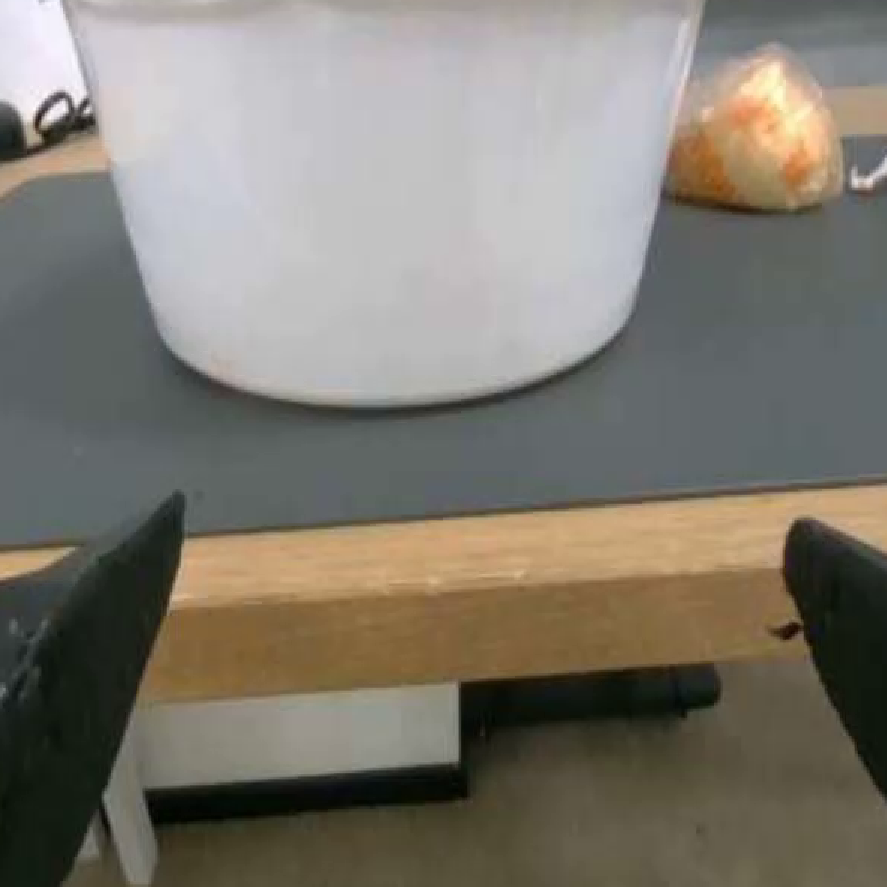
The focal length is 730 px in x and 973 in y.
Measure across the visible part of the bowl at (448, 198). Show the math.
Actual span ≈ 17.6 cm
Edges: (118, 198), (658, 198)
Apparent span = 658 − 118 = 540 px
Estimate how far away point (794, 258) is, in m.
0.337
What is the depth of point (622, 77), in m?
0.203
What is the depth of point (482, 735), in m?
1.233
